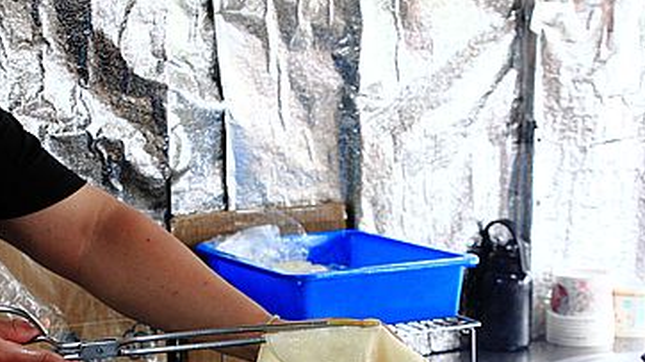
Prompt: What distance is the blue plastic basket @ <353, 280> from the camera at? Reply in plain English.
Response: The camera sees the blue plastic basket @ <353, 280> at a depth of 207.9 cm.

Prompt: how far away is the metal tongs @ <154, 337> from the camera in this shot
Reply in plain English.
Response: The range from the camera to the metal tongs @ <154, 337> is 140.2 cm.

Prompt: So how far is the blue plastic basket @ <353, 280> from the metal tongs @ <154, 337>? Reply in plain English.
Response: The segment joining the blue plastic basket @ <353, 280> and the metal tongs @ <154, 337> has a length of 71.4 cm.

